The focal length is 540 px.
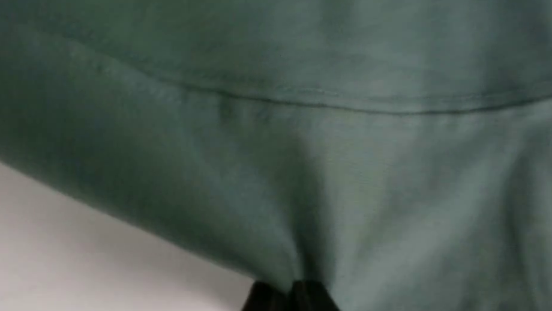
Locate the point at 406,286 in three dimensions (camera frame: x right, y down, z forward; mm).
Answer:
(39, 40, 164)

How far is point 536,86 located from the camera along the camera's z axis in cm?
17.2

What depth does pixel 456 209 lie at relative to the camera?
0.552ft

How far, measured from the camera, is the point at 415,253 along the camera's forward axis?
0.163 metres

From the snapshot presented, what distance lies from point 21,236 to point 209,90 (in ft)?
0.186

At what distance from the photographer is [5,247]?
124mm

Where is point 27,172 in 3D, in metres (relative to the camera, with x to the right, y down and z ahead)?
(-0.056, 0.004, 0.124)

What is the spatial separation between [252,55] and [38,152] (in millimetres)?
57

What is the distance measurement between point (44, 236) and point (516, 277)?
14.3 centimetres

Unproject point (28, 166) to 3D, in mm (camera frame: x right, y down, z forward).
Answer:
(-56, 2, 123)

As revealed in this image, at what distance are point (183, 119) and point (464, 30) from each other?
8.9 centimetres

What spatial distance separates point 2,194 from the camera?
123mm

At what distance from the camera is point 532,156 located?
17.4cm

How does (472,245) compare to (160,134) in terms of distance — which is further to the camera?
(472,245)

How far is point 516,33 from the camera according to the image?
6.67 inches

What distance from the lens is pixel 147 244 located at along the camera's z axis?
5.27 inches

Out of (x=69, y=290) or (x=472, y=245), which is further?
(x=472, y=245)

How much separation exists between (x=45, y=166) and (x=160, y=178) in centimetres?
2.6

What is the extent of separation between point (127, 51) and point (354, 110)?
0.062m

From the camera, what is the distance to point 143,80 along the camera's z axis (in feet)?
0.433
